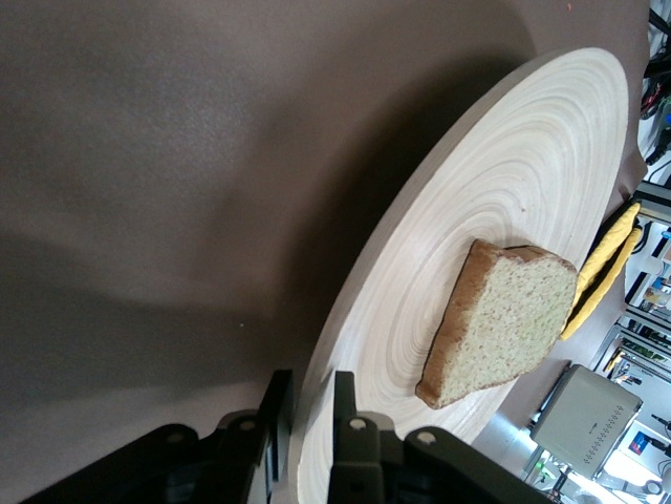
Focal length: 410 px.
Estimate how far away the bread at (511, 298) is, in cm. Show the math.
Physical span: about 11.6 cm
Opposite edges: (474, 392), (533, 245)
Apparent span = sqrt((533 - 474)^2 + (392 - 245)^2) = 158 px
Distance from the camera = focal length * physical span / apparent span = 410 * 11.6 / 158 = 30.1 cm
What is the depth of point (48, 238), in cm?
10.1
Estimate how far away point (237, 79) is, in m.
0.117
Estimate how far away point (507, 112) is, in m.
0.165
